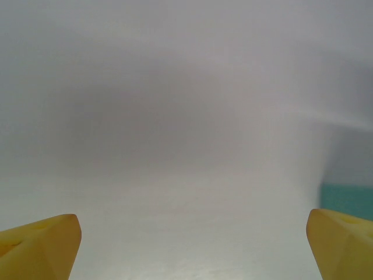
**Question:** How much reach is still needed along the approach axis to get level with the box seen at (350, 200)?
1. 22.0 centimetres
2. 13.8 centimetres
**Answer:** 2

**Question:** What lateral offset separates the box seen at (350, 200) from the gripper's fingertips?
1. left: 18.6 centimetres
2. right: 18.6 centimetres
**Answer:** 2

